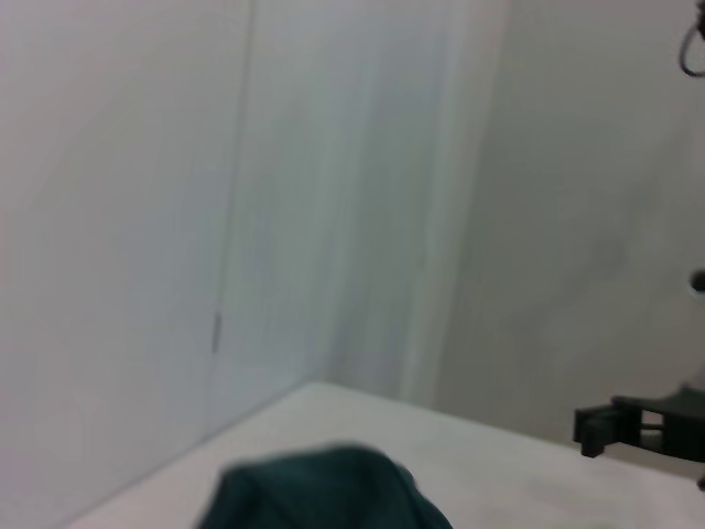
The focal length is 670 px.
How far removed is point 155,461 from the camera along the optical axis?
629 millimetres

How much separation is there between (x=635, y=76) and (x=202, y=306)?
3.651 feet

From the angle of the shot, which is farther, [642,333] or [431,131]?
[642,333]

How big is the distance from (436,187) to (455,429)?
1.787 ft

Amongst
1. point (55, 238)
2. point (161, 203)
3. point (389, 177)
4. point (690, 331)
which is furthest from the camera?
point (690, 331)

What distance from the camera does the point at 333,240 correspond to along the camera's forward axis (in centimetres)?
89.0

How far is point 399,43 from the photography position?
94.9 centimetres

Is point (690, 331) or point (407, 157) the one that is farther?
point (690, 331)

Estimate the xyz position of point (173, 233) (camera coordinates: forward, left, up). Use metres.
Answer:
(0.577, 0.148, 0.029)

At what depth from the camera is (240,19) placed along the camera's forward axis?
0.602 m

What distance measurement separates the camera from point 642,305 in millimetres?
1417

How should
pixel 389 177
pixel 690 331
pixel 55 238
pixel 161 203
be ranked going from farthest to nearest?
1. pixel 690 331
2. pixel 389 177
3. pixel 161 203
4. pixel 55 238

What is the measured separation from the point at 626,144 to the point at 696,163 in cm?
13.8

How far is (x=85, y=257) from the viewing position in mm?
491

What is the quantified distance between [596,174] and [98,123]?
1.174 metres

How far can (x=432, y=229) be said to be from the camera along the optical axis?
1.289 m

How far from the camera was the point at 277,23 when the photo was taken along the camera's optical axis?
0.656 m

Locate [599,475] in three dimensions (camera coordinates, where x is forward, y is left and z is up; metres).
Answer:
(0.763, -0.286, -0.235)

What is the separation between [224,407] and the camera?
2.373 ft

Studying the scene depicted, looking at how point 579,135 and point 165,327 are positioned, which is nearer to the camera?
point 165,327

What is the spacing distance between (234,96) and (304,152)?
0.521 feet

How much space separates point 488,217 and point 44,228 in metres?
1.165

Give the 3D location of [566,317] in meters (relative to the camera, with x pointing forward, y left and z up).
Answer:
(1.466, -0.481, -0.110)
